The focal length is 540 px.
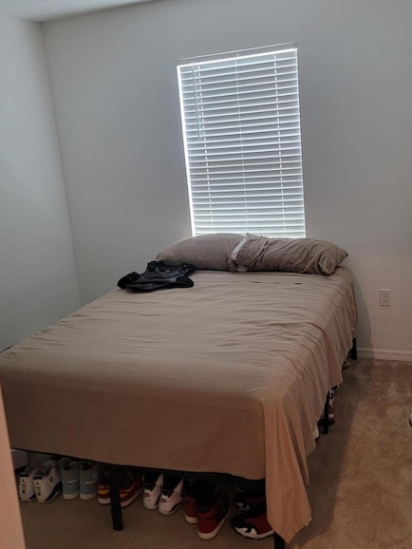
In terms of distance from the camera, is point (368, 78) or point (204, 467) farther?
point (368, 78)

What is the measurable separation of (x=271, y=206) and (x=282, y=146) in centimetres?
43

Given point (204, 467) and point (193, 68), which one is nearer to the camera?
point (204, 467)

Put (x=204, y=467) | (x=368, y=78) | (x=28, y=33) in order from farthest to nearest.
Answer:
1. (x=28, y=33)
2. (x=368, y=78)
3. (x=204, y=467)

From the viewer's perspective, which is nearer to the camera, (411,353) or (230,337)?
(230,337)

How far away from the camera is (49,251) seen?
13.8 ft

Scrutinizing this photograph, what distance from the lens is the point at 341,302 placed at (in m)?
3.11

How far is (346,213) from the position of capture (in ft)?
11.9

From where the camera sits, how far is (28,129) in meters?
3.97

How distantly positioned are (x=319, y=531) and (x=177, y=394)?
0.80m

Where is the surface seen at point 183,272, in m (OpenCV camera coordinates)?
(-0.15, -0.02, 3.66)

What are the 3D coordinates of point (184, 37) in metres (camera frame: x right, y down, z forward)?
(-0.15, -1.68, 3.76)

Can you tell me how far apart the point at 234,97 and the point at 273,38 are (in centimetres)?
47

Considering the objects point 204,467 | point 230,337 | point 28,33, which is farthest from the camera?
point 28,33

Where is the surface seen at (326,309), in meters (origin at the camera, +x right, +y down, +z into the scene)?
(0.63, 0.18, 2.85)

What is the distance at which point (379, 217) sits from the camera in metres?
3.55

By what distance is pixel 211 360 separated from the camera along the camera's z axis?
224 centimetres

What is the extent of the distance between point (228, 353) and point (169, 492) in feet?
2.19

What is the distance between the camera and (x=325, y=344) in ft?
8.65

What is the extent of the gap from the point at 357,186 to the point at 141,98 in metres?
1.70

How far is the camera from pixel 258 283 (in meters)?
3.33

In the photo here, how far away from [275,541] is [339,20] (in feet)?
9.69

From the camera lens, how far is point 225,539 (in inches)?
87.3
